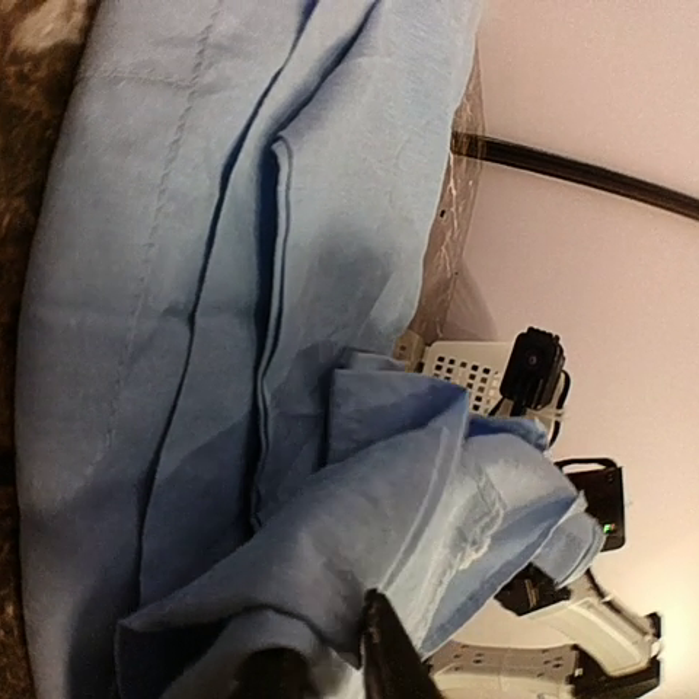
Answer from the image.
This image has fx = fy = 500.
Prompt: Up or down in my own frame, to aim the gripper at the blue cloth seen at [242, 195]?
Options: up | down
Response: up

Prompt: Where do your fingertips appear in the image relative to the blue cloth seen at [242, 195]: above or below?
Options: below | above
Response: below

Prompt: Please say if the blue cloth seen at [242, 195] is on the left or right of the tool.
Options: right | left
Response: left

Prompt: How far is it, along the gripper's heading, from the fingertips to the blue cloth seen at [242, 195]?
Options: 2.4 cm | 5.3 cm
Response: 5.3 cm

